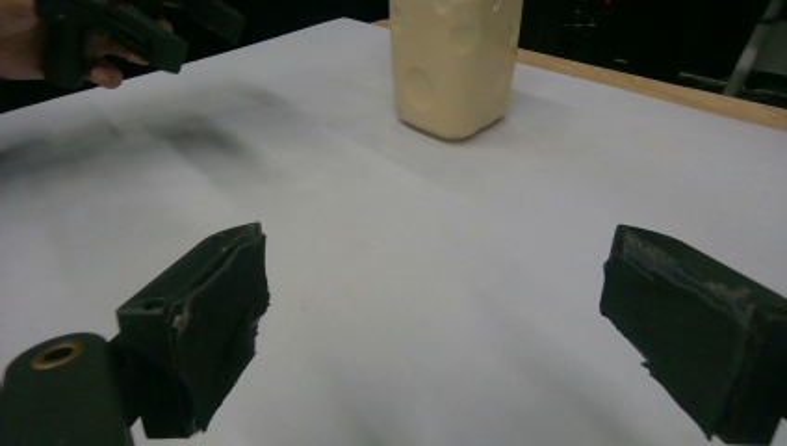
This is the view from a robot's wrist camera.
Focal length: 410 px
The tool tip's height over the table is 9.4 cm.
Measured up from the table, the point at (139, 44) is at 10.3 cm.
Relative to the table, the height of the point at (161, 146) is 0.0 cm.
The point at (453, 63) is 6.8 cm above the table.
